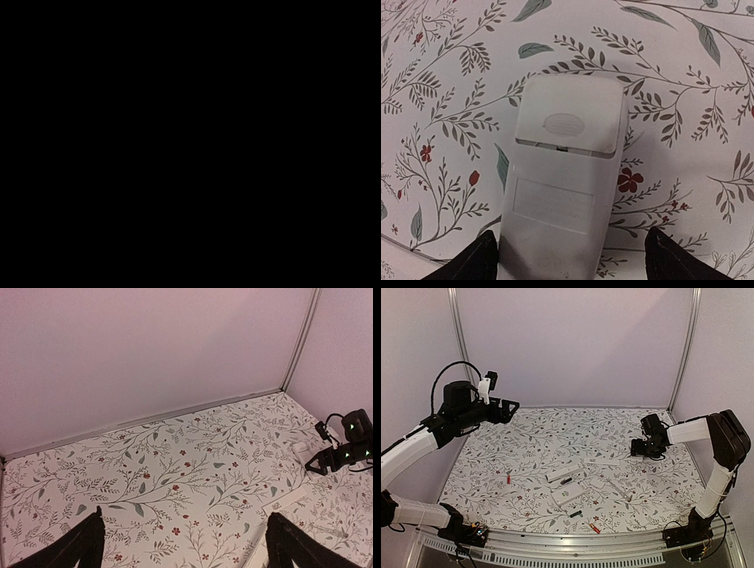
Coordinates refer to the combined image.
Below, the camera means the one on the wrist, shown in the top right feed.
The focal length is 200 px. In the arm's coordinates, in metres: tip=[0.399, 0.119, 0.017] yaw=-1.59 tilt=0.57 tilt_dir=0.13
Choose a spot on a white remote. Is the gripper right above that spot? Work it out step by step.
White remote: pixel (566, 181)
Spot straight below the gripper: (571, 240)
Gap right in the picture: about 0.000 m
Gap up in the picture: about 0.032 m
Picture right, in the arm's axes = (cos(yaw), sin(yaw)) = (cos(-1.59), sin(-1.59)) = (-0.019, -1.000)
Picture up, in the arm's axes = (-sin(yaw), cos(yaw)) = (1.000, -0.019)
Move = gap right * picture right + gap up * picture up = 0.000 * (-0.019, -1.000) + 0.032 * (1.000, -0.019) = (0.032, -0.001) m
Target = tip + move = (0.399, 0.119) + (0.032, -0.001) = (0.431, 0.118) m
Length of the move = sqrt(0.032^2 + (-0.001)^2) = 0.032 m
Lined up (within 0.02 m)? 0.032 >= 0.02, so no
